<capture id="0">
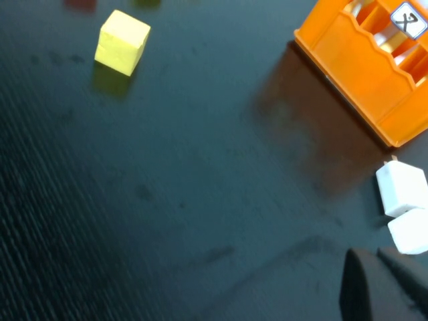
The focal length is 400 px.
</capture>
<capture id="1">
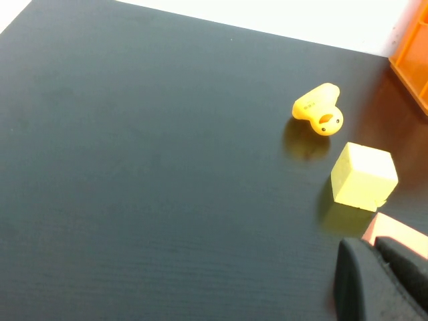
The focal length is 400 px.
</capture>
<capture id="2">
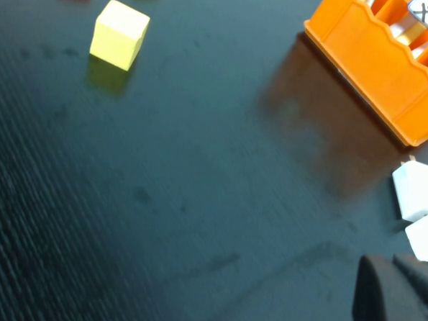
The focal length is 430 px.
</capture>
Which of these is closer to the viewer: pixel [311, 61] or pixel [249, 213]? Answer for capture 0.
Pixel [249, 213].
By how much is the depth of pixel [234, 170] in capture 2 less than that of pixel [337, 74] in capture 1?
6.2 inches.
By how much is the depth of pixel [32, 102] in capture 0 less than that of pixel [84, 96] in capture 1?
1.9 inches.
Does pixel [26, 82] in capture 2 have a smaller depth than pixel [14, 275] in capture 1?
No.
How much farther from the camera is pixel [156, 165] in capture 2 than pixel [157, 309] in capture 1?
4.2 inches.
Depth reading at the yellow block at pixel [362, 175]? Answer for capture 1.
12.3 inches.
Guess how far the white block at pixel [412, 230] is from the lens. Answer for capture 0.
15.4 inches.
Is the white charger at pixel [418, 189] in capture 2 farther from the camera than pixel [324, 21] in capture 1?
No.
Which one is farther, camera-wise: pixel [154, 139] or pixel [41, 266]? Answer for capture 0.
Pixel [154, 139].
